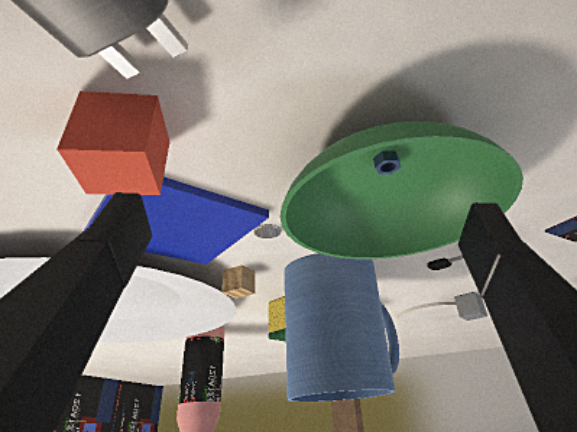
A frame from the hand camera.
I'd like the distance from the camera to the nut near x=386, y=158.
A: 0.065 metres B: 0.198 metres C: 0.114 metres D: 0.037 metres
B
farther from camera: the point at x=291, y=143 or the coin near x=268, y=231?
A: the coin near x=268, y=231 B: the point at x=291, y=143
A
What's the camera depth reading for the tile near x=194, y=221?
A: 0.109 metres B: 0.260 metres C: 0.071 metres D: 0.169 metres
B
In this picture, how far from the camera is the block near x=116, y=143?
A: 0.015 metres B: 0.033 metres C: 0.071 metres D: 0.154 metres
D
